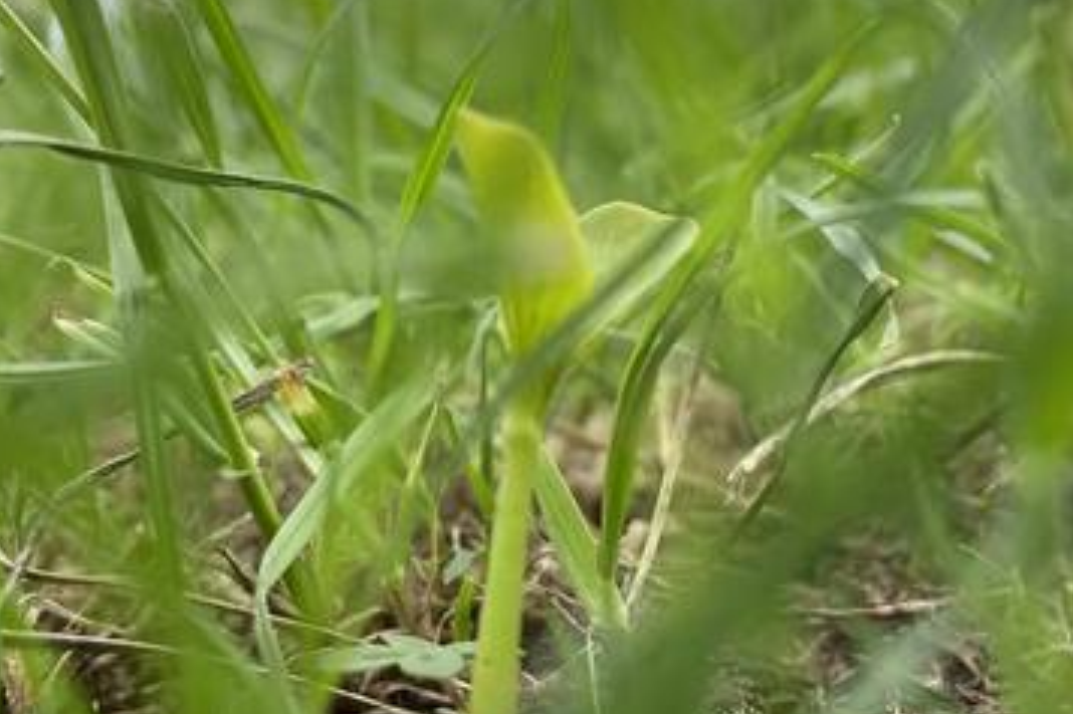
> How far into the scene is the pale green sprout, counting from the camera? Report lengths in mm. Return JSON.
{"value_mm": 231}
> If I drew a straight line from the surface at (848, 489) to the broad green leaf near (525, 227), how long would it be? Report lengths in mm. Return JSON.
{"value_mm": 47}
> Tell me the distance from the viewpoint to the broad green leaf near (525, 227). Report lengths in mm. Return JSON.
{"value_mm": 223}
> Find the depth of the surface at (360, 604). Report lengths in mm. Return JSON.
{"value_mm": 270}
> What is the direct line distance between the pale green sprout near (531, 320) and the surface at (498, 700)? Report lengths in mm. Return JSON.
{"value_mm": 31}
